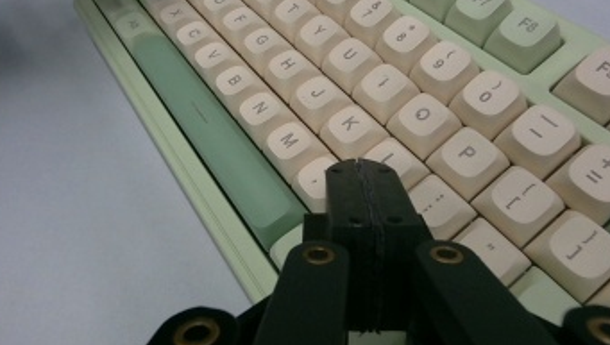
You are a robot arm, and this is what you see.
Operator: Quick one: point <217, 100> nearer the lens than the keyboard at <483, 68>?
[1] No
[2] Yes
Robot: [1]
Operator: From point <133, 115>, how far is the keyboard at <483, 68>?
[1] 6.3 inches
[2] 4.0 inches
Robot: [1]
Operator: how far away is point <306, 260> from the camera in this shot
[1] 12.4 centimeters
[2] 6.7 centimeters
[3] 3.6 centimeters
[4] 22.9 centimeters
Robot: [2]
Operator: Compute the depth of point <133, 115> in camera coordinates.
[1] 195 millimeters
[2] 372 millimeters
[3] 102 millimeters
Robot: [1]
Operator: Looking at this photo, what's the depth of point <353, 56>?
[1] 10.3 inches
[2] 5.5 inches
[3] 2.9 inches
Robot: [2]
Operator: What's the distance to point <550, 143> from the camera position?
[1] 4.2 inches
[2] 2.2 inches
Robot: [1]
